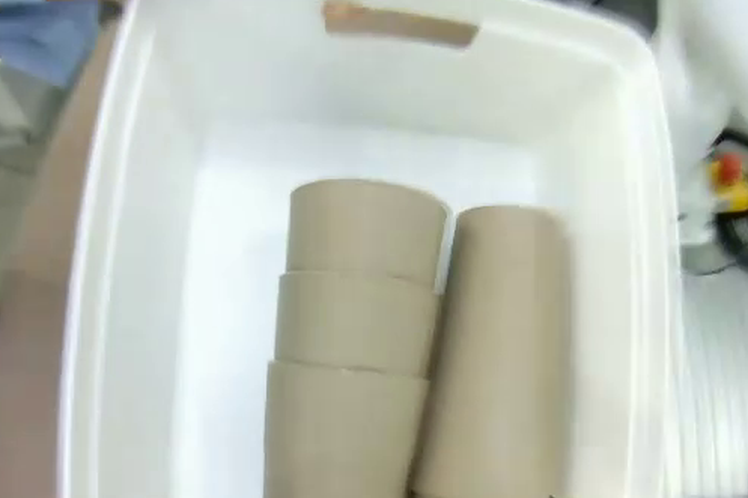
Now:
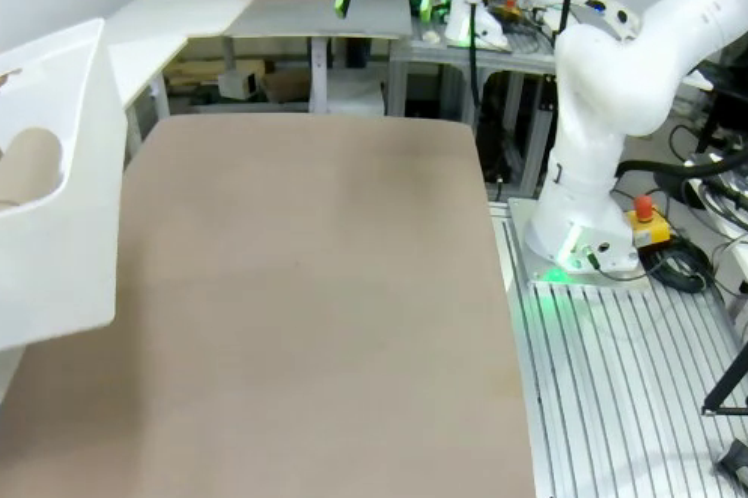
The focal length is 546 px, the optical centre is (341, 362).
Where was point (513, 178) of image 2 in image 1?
hidden
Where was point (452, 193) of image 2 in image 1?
hidden
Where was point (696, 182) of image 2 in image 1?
out of view
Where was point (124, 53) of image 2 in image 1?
out of view
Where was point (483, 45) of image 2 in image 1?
out of view
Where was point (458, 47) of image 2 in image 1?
out of view
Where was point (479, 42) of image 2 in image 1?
out of view
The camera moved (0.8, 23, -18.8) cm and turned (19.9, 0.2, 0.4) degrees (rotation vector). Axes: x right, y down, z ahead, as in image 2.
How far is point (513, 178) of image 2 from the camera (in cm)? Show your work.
In image 1: hidden, so can't triangulate
Estimated depth: about 217.4 cm
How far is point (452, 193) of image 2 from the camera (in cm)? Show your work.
In image 1: hidden, so can't triangulate
Estimated depth: about 80.6 cm
